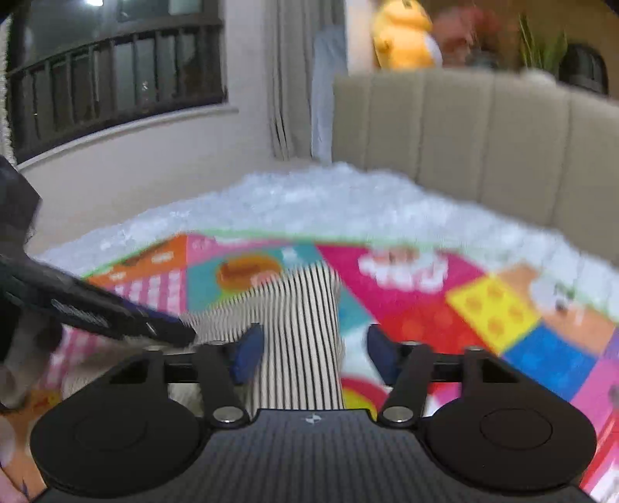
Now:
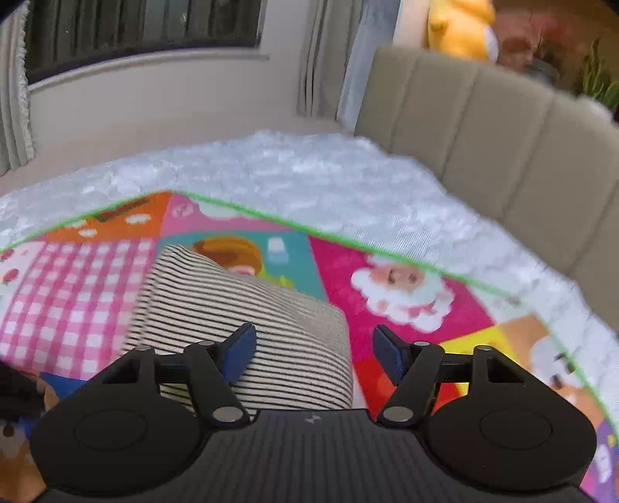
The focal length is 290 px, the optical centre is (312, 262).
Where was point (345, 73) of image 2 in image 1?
[311, 110]
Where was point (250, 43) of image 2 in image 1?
[218, 100]
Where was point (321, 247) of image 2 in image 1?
[327, 248]
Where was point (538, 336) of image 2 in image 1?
[533, 276]
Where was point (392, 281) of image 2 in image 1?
[393, 263]
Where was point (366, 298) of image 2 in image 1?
[374, 278]
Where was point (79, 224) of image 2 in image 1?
[108, 271]
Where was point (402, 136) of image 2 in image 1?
[374, 153]
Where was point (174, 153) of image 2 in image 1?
[176, 205]
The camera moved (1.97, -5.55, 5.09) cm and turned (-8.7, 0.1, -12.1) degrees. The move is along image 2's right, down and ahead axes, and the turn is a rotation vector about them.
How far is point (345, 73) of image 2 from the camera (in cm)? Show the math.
In image 1: (311, 110)
Lens distortion: too large to triangulate
Depth ≈ 124.7 cm
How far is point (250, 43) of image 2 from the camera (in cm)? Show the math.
In image 1: (218, 100)
Lens distortion: too large to triangulate
Depth ≈ 111.3 cm
